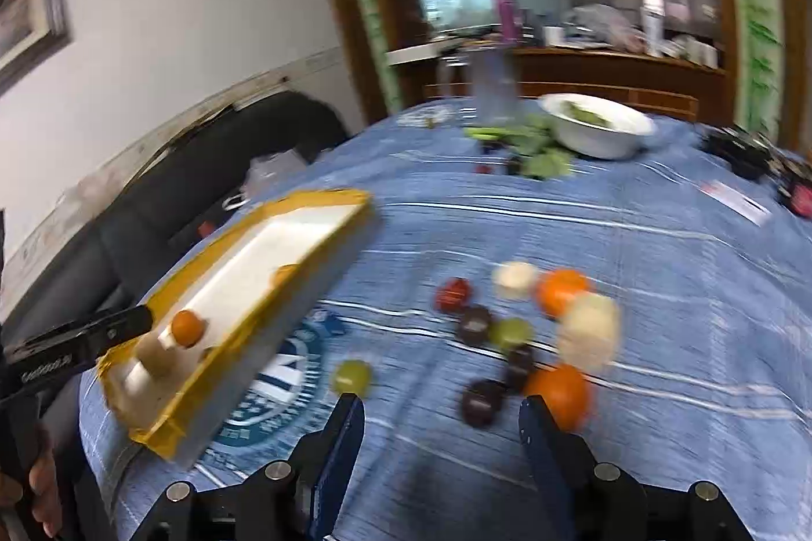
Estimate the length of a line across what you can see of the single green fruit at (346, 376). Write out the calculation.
Actual size ≈ 2.5 cm
Opposite edges: (331, 375), (371, 380)
Apparent size = √((371 − 331)² + (380 − 375)²) = 40 px
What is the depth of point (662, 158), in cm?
36.9
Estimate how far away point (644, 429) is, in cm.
15.8
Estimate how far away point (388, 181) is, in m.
0.42
